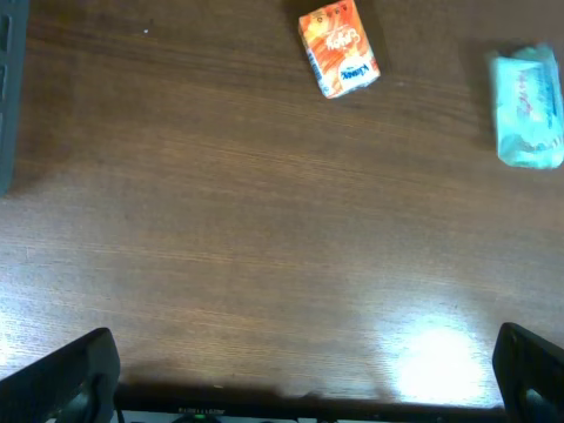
Measured end to end, the packet at (x=528, y=100) is approximately 12 cm.
The true width of the packet at (x=528, y=100) is 7 cm.
The distance from the camera to the packet at (x=528, y=100) is 37 cm.
